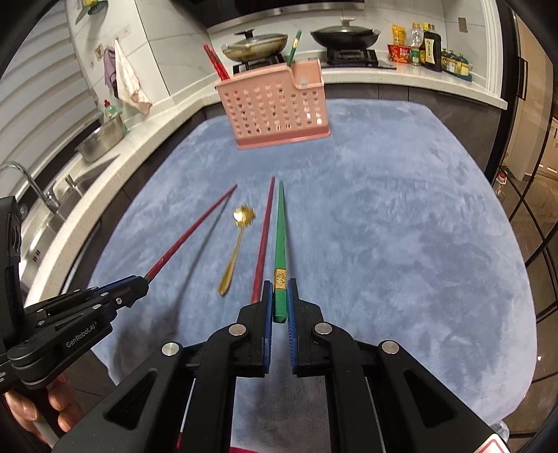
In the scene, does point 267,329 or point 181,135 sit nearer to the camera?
point 267,329

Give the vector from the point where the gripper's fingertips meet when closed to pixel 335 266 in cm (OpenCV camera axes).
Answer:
(5.4, -0.4, 8.1)

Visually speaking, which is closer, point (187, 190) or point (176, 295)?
point (176, 295)

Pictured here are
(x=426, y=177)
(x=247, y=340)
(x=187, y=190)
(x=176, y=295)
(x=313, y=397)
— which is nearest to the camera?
(x=247, y=340)

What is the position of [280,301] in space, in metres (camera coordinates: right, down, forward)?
(0.000, 0.037, 0.115)

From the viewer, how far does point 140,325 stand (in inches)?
8.33

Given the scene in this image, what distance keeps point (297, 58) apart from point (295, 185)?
112.8 cm

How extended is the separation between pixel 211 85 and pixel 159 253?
1.00 meters

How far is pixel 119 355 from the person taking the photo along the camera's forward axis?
0.618 feet

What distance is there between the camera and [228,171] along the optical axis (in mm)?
363

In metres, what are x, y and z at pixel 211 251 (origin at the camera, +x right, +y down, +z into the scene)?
(-0.085, 0.021, 0.259)

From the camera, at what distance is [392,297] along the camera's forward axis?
176 mm

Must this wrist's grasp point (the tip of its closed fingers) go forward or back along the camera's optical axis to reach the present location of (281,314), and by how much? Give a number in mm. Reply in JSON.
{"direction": "back", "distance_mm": 21}

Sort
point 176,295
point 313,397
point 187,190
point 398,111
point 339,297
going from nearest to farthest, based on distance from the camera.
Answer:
point 313,397
point 339,297
point 176,295
point 187,190
point 398,111

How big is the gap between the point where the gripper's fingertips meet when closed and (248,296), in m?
0.09

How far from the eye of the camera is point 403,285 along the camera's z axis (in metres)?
0.18

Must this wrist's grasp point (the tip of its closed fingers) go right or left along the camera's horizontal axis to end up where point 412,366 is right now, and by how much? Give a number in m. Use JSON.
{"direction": "right", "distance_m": 0.042}

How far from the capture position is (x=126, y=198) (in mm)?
448

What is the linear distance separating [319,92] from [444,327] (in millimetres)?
374

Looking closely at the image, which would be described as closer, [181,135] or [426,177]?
[426,177]

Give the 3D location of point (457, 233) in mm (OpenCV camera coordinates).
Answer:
(210, -1, 193)

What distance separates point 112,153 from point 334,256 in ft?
2.68

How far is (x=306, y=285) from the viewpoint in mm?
205

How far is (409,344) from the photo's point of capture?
0.14 m

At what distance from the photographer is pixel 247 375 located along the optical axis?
6.5 cm

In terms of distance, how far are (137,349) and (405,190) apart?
397 mm

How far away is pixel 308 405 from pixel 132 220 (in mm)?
419
